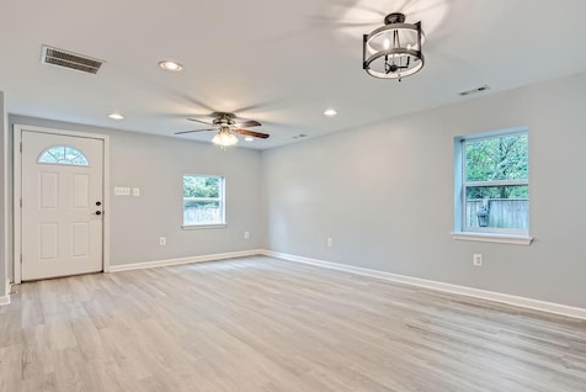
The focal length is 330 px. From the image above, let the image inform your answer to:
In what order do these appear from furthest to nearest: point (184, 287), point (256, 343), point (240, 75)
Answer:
1. point (184, 287)
2. point (240, 75)
3. point (256, 343)

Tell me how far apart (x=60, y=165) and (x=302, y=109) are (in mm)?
3689

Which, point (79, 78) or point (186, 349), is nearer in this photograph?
point (186, 349)

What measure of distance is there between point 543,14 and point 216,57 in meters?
2.39

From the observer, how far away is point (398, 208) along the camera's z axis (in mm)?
4512

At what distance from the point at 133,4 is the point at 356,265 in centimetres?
422

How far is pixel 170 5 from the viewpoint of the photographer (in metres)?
2.16

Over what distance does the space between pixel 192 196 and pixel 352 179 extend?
3.11 metres

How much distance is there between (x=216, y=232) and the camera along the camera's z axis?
6674mm

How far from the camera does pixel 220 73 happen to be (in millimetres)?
3173

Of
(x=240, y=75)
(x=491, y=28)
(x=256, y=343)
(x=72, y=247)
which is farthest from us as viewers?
(x=72, y=247)

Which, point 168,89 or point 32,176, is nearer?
point 168,89

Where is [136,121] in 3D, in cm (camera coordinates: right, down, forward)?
(-224, -107, 508)

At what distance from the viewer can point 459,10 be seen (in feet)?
6.65

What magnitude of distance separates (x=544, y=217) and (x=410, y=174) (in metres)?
1.63

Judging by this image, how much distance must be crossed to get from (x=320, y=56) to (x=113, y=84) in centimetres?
218

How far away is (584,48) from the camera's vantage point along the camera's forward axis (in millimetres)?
2447

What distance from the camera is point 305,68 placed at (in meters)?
3.00

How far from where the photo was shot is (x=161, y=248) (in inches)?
238

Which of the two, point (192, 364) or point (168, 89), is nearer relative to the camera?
point (192, 364)

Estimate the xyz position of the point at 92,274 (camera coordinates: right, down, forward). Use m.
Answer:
(-3.02, 1.20, 5.38)

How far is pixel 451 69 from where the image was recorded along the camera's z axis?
292 centimetres

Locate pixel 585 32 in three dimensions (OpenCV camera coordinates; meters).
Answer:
(2.10, -1.17, 2.22)
